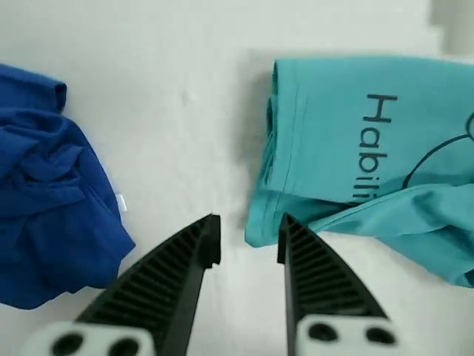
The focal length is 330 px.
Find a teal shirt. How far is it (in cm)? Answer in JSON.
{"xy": [348, 142], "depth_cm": 20.0}
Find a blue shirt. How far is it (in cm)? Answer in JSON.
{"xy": [52, 193], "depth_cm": 21.3}
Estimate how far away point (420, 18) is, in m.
0.207
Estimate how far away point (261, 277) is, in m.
0.252
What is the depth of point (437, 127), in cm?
20.4
